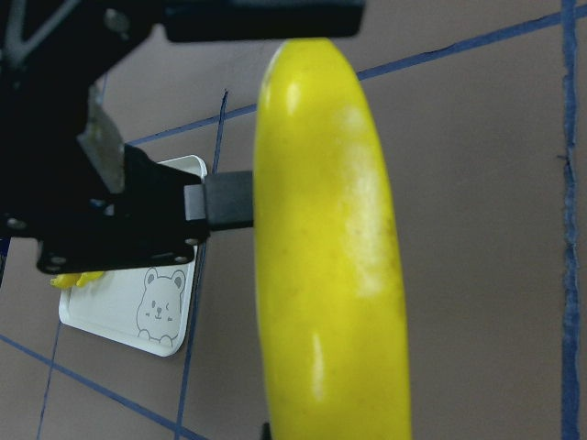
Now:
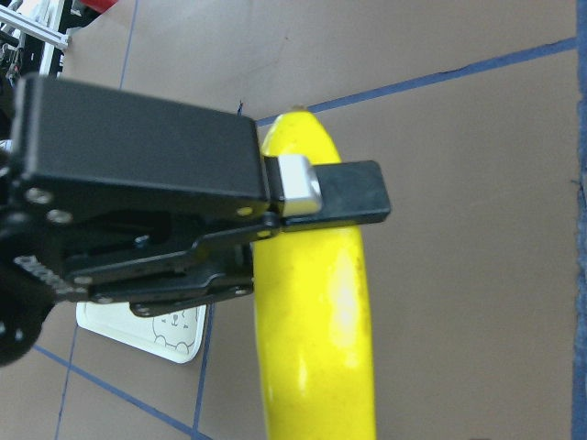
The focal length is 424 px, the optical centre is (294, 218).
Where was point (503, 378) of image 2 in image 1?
[490, 359]
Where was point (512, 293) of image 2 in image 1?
[499, 273]
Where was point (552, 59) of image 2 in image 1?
[537, 34]
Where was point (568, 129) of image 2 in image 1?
[554, 104]
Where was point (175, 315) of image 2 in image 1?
[158, 308]
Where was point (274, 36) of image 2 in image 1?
hidden
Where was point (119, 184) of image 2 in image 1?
moved
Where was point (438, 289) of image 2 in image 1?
[425, 271]
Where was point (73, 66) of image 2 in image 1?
hidden
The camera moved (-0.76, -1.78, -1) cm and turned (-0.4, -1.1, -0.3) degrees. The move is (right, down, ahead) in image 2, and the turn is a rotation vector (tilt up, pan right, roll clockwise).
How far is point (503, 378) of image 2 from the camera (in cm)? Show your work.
Same point in image 1: (490, 359)
Lens distortion: small
With the camera's turn undone = (490, 359) rotated by (0.4, 1.1, 0.3) degrees = (499, 358)
Shift in y = 358 - 378 = -20 px
Pixels from centre = 358 - 218 = 140 px
Depth = (focal length × move down - pixels from centre × move ahead) / shift = (424 × (-1.78) - 140 × (-1)) / (-20) = (-754.72 - (-140)) / (-20) = -614.72 / (-20) = 30.7 cm
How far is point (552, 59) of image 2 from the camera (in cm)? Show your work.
Same point in image 1: (537, 34)
Lens distortion: small
With the camera's turn undone = (537, 34) rotated by (0.4, 1.1, 0.3) degrees = (550, 30)
Shift in y = 30 - 59 = -29 px
Pixels from centre = 30 - 218 = -188 px
Depth = (focal length × move down - pixels from centre × move ahead) / shift = (424 × (-1.78) - (-188) × (-1)) / (-29) = (-754.72 - 188) / (-29) = -942.72 / (-29) = 32.5 cm
